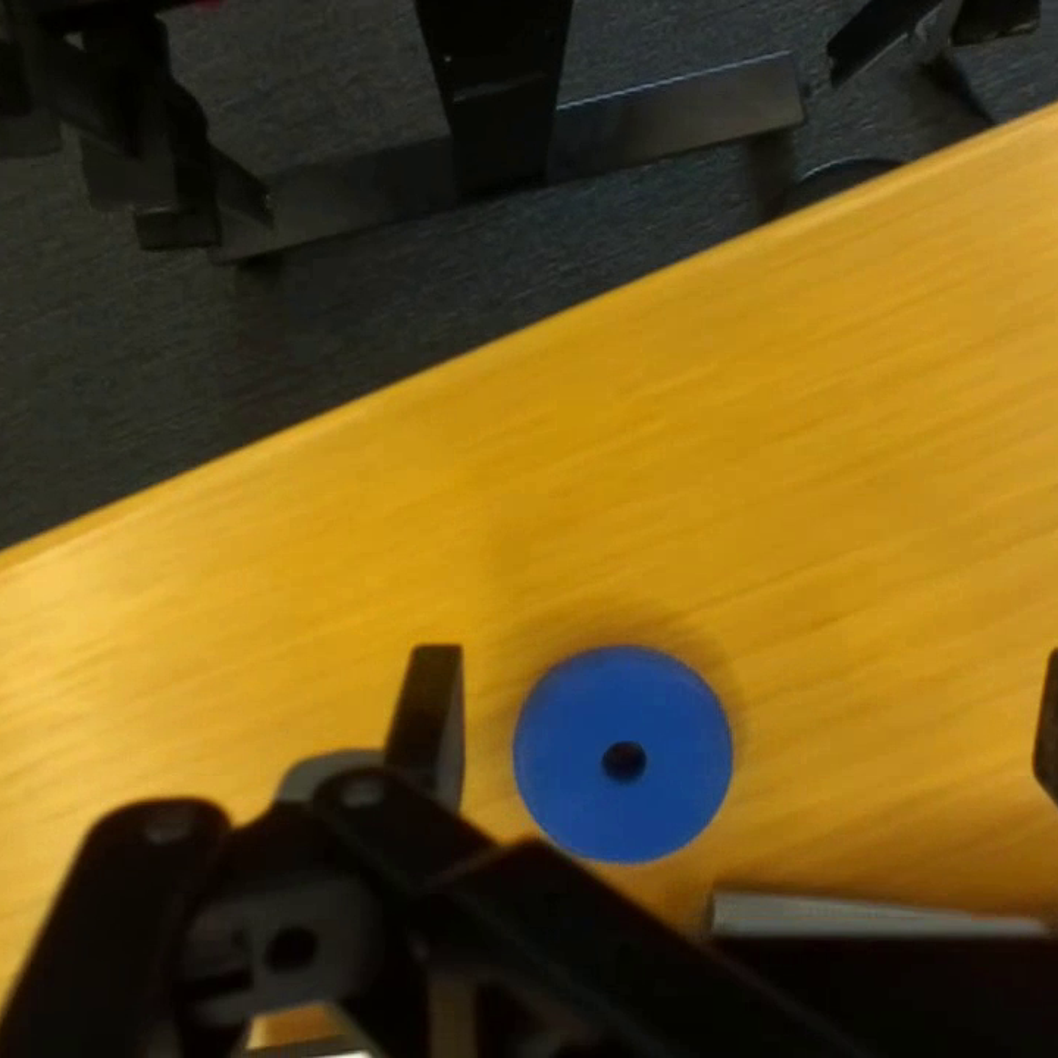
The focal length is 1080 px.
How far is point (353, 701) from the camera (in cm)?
18.8
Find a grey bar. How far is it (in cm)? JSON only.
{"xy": [681, 115], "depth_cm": 108.0}
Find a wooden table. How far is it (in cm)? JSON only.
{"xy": [855, 440], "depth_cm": 18.5}
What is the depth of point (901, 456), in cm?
18.5
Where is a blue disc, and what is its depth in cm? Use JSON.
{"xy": [570, 753], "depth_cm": 17.5}
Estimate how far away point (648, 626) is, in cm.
18.9
